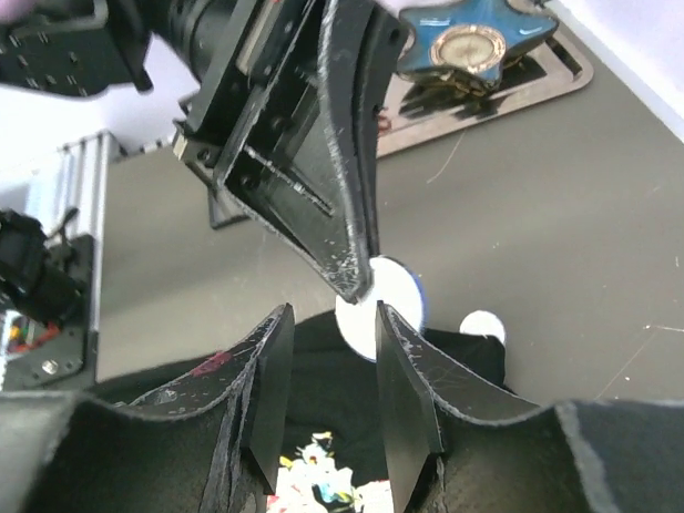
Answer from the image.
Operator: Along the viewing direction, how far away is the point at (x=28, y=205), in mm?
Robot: About 652 mm.
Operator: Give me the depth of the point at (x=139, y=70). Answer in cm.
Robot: Maybe 23.4 cm.
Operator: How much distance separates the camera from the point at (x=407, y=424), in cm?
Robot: Approximately 8.1 cm.
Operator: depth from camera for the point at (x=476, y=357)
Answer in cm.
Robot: 35.7 cm.
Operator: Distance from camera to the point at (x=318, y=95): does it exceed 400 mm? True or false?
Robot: false
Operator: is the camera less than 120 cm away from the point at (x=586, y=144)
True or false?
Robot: true
